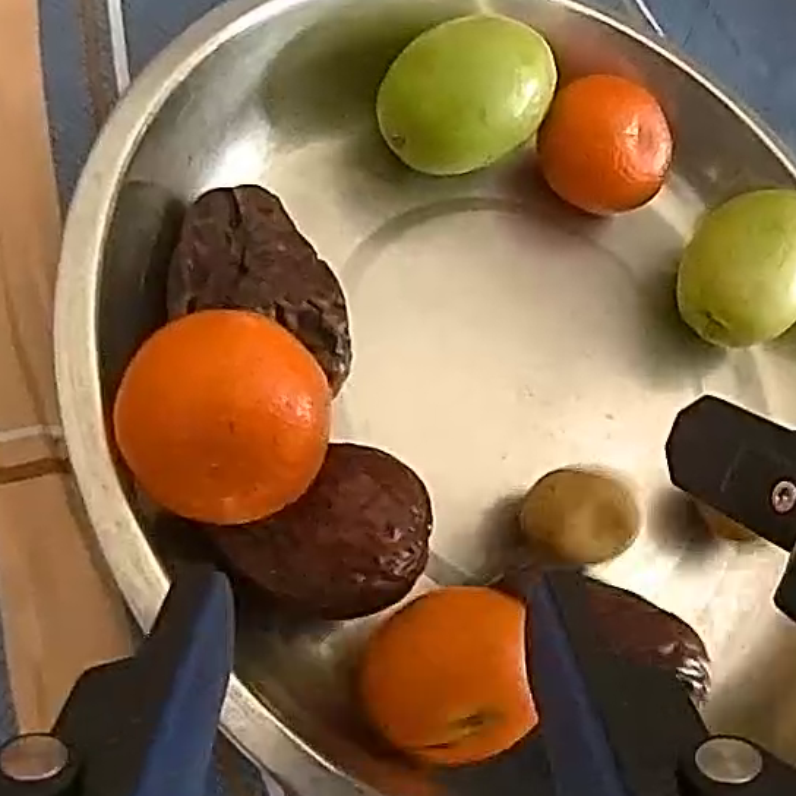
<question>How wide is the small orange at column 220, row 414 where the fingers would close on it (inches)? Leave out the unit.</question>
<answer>1.4</answer>
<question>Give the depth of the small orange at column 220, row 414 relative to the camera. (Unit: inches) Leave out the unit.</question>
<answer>5.4</answer>
